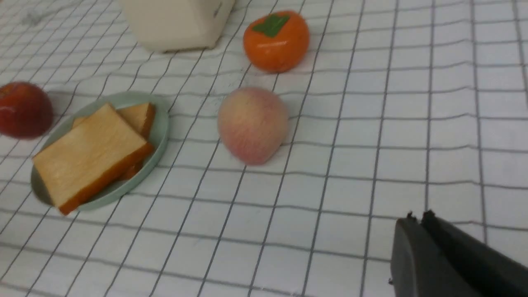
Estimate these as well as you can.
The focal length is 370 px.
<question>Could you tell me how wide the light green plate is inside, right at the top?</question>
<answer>~18.4 cm</answer>
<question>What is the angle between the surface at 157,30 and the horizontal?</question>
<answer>~89°</answer>
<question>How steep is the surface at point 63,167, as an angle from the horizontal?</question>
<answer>~1°</answer>
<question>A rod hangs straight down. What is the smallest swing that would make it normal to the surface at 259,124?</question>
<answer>~53°</answer>
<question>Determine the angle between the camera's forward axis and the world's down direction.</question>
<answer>~42°</answer>
